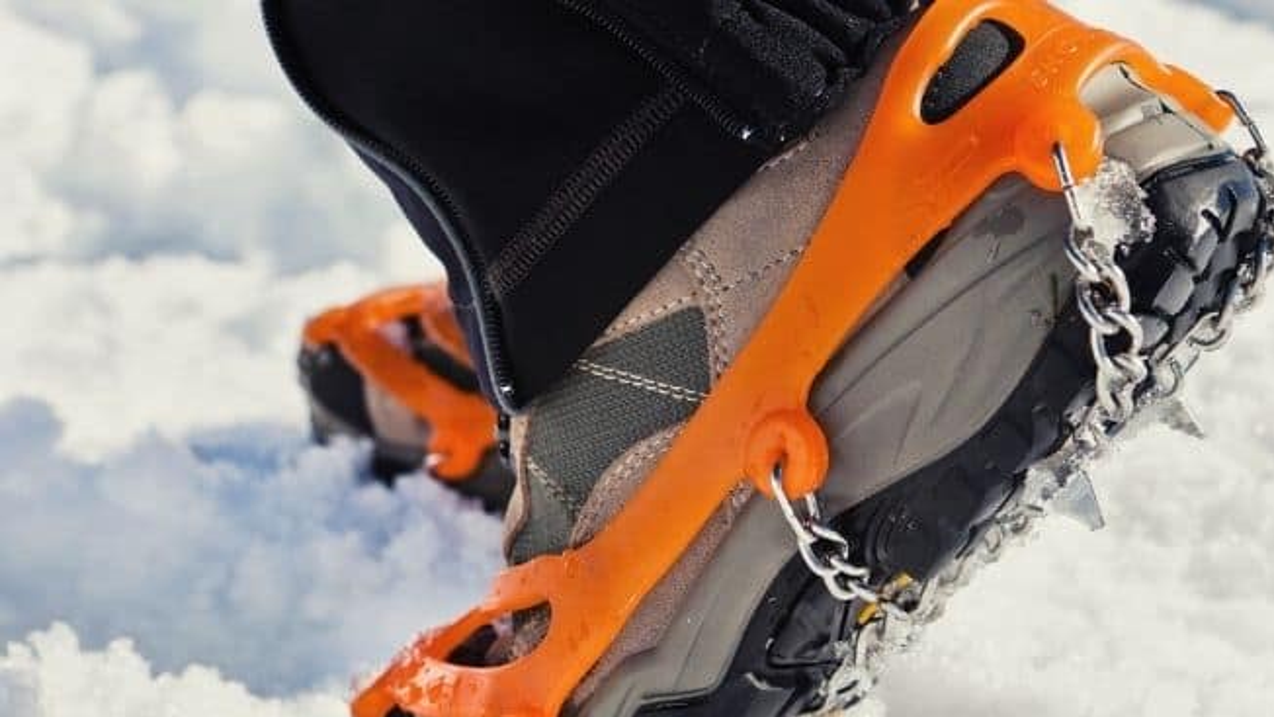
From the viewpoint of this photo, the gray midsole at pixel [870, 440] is 68.5 cm away.
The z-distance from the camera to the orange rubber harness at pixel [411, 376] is 112.0 cm.
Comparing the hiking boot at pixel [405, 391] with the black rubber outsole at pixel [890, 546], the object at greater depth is the hiking boot.
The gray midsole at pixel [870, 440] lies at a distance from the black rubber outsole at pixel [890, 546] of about 2.7 cm.
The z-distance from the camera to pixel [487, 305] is 73.8 cm.
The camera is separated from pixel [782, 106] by 68.1 cm.
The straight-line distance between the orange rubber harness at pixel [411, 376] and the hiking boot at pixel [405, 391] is 0.7 cm.
